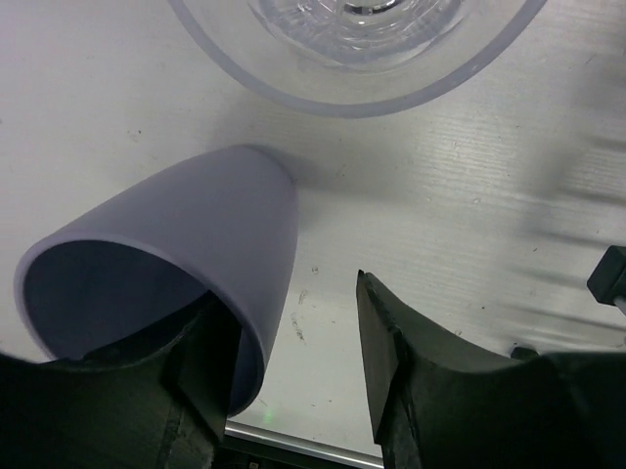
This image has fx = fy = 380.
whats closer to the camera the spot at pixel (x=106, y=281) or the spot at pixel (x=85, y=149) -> the spot at pixel (x=106, y=281)
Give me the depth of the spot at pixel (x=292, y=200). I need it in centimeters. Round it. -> about 18 cm
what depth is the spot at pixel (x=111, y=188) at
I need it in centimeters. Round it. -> about 22 cm
